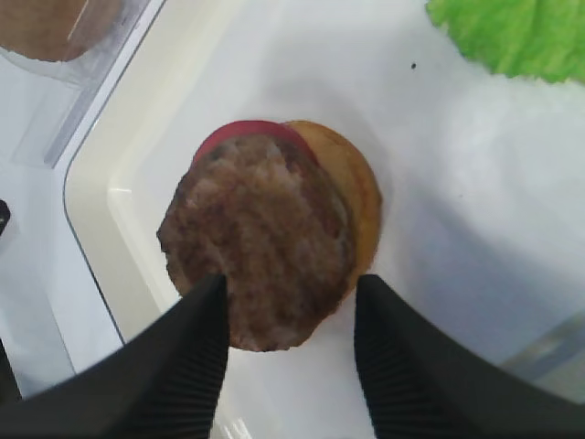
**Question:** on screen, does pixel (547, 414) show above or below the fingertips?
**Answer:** below

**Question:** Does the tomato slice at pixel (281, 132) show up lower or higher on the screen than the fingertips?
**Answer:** higher

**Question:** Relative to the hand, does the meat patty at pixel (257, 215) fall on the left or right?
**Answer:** left

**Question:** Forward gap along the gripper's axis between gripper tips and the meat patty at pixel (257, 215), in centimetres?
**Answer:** 5.4

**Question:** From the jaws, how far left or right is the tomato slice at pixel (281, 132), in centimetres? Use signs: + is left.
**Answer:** +0.5

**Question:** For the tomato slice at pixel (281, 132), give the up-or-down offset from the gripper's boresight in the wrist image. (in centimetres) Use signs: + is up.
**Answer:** +2.8

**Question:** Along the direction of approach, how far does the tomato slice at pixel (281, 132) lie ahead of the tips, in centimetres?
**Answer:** 8.3

